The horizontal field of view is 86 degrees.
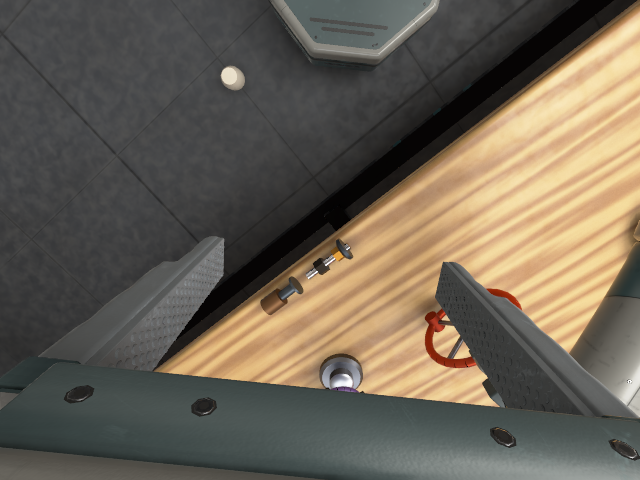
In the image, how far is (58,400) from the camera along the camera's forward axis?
6.5 centimetres

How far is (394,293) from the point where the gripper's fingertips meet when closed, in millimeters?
596

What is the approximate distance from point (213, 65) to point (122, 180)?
2.081ft

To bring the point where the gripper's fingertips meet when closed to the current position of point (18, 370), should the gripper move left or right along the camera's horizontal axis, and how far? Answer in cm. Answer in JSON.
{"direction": "left", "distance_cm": 7.9}

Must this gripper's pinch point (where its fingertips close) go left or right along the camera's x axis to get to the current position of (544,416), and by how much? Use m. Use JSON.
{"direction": "right", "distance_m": 0.041}

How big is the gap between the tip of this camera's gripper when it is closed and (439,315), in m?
0.612

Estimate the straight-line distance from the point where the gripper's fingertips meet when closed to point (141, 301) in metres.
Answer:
0.111

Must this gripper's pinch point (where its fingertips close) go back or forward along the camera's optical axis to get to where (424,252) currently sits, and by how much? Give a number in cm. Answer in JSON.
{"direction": "forward", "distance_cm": 53.6}

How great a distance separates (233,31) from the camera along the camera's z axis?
4.395ft

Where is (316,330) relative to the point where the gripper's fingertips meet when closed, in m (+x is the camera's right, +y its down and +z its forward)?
(-0.015, 0.193, 0.596)

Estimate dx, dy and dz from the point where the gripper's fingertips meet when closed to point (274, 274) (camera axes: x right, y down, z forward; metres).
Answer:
(-0.221, 0.146, 1.422)

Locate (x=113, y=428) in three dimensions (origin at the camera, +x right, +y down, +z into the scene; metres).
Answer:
(-0.036, 0.033, 0.060)

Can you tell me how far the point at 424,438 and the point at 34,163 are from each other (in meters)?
1.947

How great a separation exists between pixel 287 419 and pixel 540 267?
2.739 ft

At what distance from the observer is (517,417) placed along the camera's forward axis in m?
0.073

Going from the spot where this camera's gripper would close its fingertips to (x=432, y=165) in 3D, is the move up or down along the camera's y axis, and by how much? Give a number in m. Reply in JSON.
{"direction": "up", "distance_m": 0.166}

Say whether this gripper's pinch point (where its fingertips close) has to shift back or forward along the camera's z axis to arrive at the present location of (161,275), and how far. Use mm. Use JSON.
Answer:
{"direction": "back", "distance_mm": 64}

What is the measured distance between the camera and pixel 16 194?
1.545 metres

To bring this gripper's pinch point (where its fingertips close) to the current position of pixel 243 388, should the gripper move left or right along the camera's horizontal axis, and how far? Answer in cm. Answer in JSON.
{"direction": "left", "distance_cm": 2.3}

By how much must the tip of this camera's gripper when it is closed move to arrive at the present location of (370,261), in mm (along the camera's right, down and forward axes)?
(103, 30, 544)
